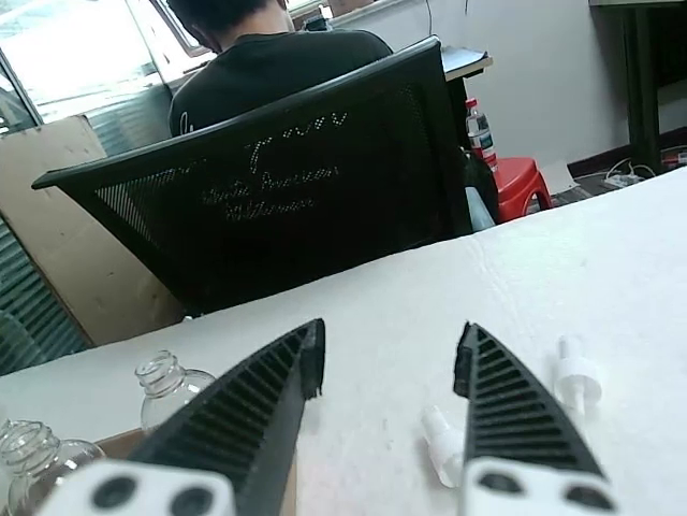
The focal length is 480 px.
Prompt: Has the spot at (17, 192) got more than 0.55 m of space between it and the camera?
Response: Yes

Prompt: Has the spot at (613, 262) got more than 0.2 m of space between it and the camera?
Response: Yes

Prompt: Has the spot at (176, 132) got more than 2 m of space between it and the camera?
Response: No

